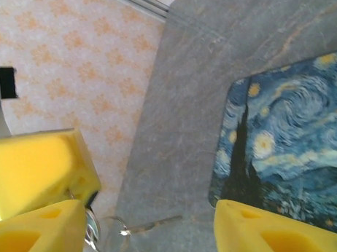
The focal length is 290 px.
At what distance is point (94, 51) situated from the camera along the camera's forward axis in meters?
0.773

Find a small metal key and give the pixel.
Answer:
(151, 227)

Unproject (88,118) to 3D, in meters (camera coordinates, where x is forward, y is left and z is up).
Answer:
(0.762, 0.217, 0.021)

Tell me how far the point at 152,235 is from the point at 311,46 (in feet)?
1.261

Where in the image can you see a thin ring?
[112,234]

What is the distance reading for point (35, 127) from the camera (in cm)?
70.1

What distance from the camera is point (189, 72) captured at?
56.2 cm

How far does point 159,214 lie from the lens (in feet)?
1.657

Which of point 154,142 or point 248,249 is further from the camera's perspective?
point 154,142

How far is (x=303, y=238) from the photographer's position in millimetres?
73

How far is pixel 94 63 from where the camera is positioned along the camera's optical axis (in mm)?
772

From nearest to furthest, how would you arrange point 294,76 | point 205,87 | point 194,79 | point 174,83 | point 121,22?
point 294,76, point 205,87, point 194,79, point 174,83, point 121,22

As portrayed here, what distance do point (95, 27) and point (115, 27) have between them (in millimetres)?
58

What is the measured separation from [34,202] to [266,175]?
17.3 centimetres

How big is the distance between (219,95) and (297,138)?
0.805 ft

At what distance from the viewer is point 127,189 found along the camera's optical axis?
0.671 metres

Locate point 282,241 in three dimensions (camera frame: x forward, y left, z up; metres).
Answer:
(0.077, -0.029, -0.029)

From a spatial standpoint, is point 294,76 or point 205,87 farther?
point 205,87

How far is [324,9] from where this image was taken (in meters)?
0.315
